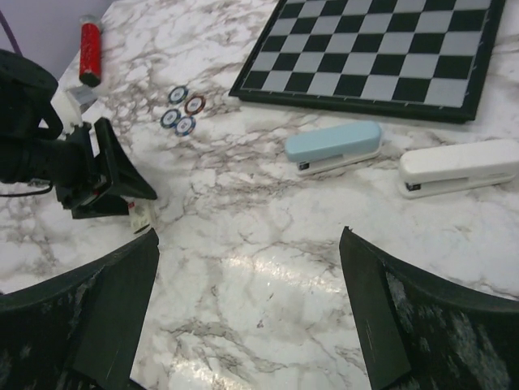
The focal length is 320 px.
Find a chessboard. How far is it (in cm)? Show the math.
Location: (404, 58)
Edge pixels: (246, 61), (489, 61)
Span in the image = 489 - 246 = 243 px
Actual span: about 31.5 cm
Depth = focal length * actual span / span in the image = 320 * 31.5 / 243 = 41.5 cm
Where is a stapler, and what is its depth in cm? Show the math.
Location: (323, 149)
Edge pixels: (288, 158), (381, 136)
Span in the image = sqrt((381 - 288)^2 + (158 - 136)^2) = 96 px
Actual span: about 10.1 cm
Depth = focal length * actual span / span in the image = 320 * 10.1 / 96 = 33.7 cm
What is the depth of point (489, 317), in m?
0.051
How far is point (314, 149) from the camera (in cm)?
34.5
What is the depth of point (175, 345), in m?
0.358
